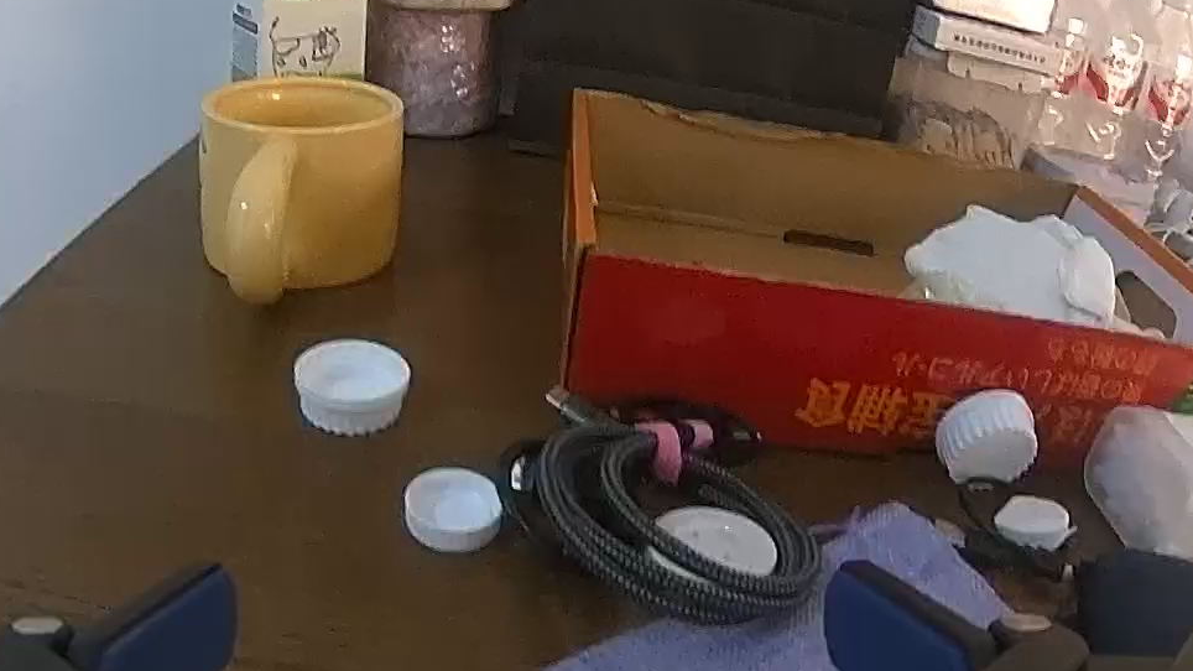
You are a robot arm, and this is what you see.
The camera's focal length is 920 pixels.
The real width of the yellow mug is roughly four inches.
